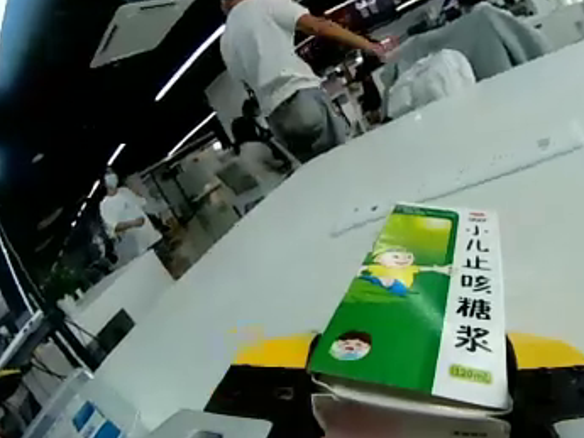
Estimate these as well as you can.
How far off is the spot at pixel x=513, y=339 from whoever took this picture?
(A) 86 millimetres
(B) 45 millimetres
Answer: A
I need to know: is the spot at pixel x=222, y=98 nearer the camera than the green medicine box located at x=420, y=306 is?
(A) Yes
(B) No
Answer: B
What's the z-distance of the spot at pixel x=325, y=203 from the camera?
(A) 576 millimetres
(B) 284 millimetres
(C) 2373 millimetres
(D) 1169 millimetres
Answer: A
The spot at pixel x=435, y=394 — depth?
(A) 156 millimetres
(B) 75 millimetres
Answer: B
